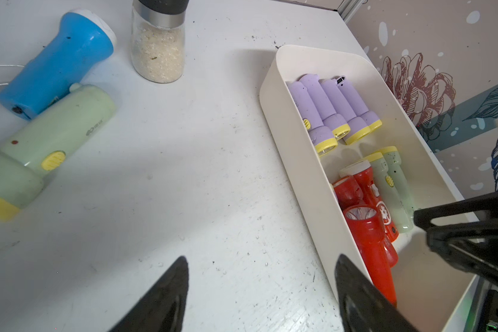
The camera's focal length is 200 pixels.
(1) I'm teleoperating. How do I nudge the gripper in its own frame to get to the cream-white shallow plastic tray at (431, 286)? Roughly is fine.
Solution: Right: 23 cm, then down: 18 cm, then forward: 10 cm.
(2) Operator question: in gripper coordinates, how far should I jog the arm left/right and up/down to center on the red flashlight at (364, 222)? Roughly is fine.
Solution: Right: 12 cm, then down: 9 cm.
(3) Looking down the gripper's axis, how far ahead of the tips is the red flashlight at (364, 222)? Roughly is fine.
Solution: 11 cm.
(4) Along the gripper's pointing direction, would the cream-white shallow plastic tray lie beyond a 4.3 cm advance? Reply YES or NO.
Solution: YES.
